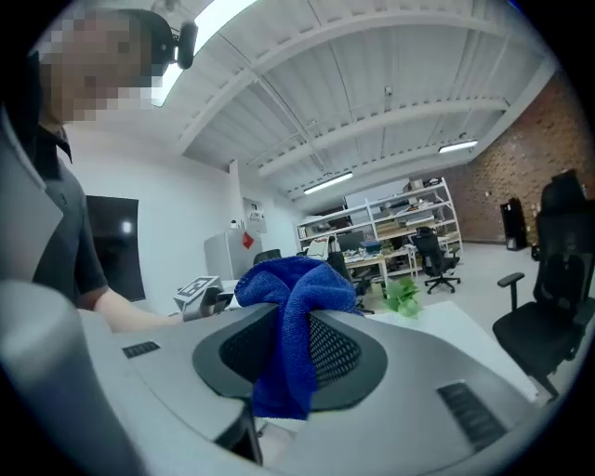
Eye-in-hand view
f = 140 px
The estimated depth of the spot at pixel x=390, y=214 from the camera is 2.83m.
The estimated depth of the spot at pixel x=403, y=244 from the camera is 2.88m.
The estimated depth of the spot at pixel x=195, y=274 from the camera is 1.41m.
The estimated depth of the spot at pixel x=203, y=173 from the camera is 1.75m.
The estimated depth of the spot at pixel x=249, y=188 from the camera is 2.30m.
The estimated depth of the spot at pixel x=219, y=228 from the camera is 1.86m.
